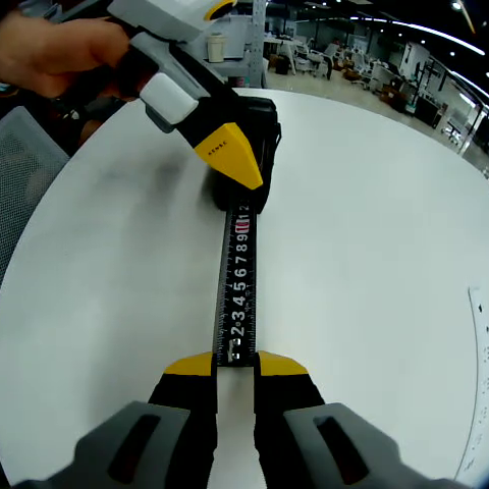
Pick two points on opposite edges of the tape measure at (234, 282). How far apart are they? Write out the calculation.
Physical size ≈ 2.2 cm
Edges: (219, 282), (255, 282)
Apparent size = 255 - 219 = 36 px
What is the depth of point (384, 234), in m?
0.179
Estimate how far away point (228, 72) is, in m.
0.650
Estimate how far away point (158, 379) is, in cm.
11.7
